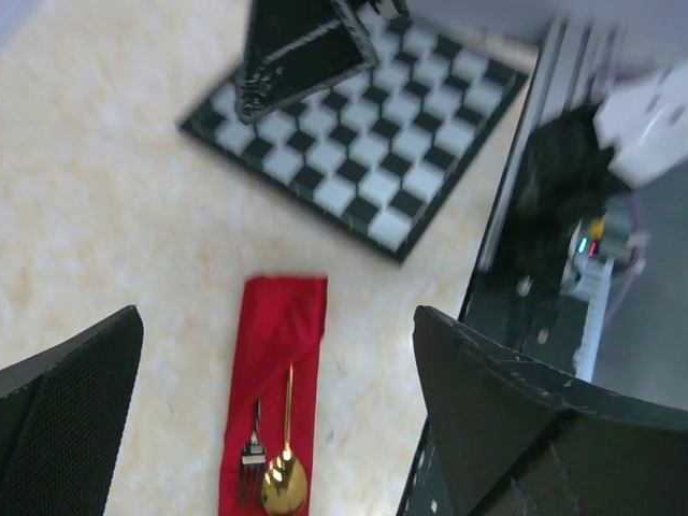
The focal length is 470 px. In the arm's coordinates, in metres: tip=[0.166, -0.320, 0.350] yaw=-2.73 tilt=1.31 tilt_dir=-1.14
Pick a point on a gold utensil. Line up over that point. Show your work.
Gold utensil: pixel (284, 489)
Going straight down, the gripper lands at: (301, 421)
Gap right in the image ≈ -0.015 m
Gap up in the image ≈ -0.058 m
Image right, in the arm's axes = (cos(yaw), sin(yaw)) = (cos(-2.73), sin(-2.73)) = (-0.916, -0.400)
Image up, in the arm's axes = (-sin(yaw), cos(yaw)) = (0.400, -0.916)
Move = gap right * image right + gap up * image up = -0.015 * (-0.916, -0.400) + (-0.058) * (0.400, -0.916) = (-0.009, 0.059) m
New position = tip + move = (0.166, -0.320) + (-0.009, 0.059) = (0.157, -0.261) m
Distance to move = sqrt((-0.009)^2 + 0.059^2) = 0.060 m
Already lined up (within 0.02 m)? 0.060 >= 0.02, so no
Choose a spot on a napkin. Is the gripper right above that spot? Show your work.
Napkin: pixel (284, 300)
Going straight down, the gripper lands at: (301, 421)
Gap right in the image ≈ -0.015 m
Gap up in the image ≈ 0.118 m
Image right, in the arm's axes = (cos(yaw), sin(yaw)) = (cos(-2.73), sin(-2.73)) = (-0.916, -0.400)
Image up, in the arm's axes = (-sin(yaw), cos(yaw)) = (0.400, -0.916)
Move = gap right * image right + gap up * image up = -0.015 * (-0.916, -0.400) + 0.118 * (0.400, -0.916) = (0.061, -0.102) m
New position = tip + move = (0.166, -0.320) + (0.061, -0.102) = (0.227, -0.422) m
Distance to move = sqrt(0.061^2 + (-0.102)^2) = 0.119 m
Lined up (within 0.02 m)? 0.119 >= 0.02, so no
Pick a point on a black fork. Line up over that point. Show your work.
Black fork: pixel (252, 468)
Going straight down, the gripper lands at: (301, 421)
Gap right in the image ≈ -0.045 m
Gap up in the image ≈ -0.040 m
Image right, in the arm's axes = (cos(yaw), sin(yaw)) = (cos(-2.73), sin(-2.73)) = (-0.916, -0.400)
Image up, in the arm's axes = (-sin(yaw), cos(yaw)) = (0.400, -0.916)
Move = gap right * image right + gap up * image up = -0.045 * (-0.916, -0.400) + (-0.040) * (0.400, -0.916) = (0.025, 0.055) m
New position = tip + move = (0.166, -0.320) + (0.025, 0.055) = (0.191, -0.265) m
Distance to move = sqrt(0.025^2 + 0.055^2) = 0.060 m
Already lined up (within 0.02 m)? 0.060 >= 0.02, so no
